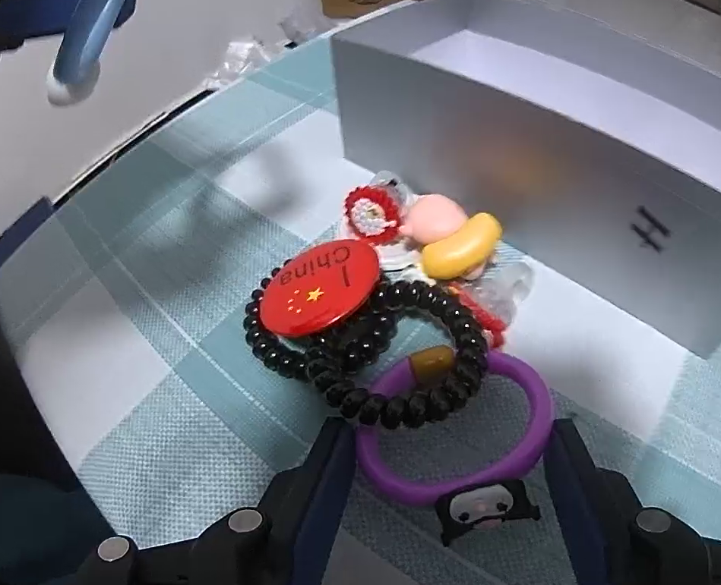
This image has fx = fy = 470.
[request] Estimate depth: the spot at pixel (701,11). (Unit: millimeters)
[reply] 1463 mm from the camera.
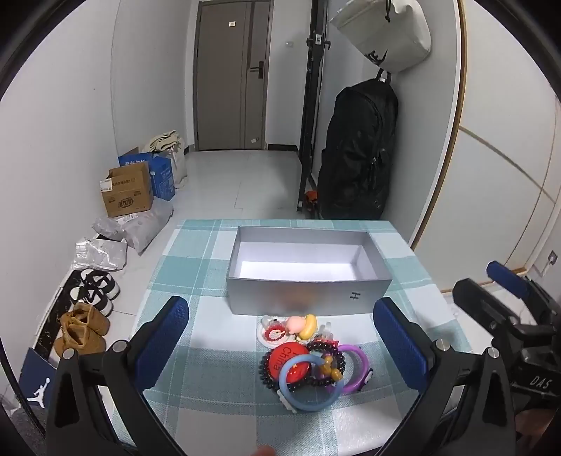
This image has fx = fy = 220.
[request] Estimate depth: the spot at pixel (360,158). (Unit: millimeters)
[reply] 489 mm from the camera.
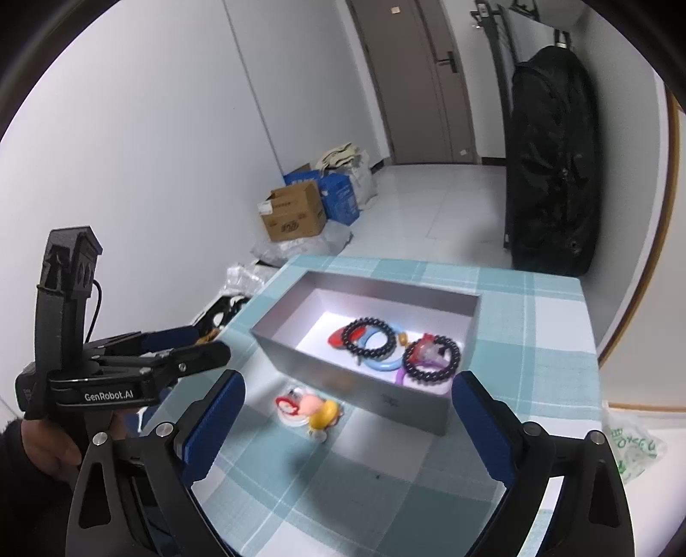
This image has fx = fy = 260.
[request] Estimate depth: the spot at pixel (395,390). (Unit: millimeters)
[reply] 157 mm from the camera.
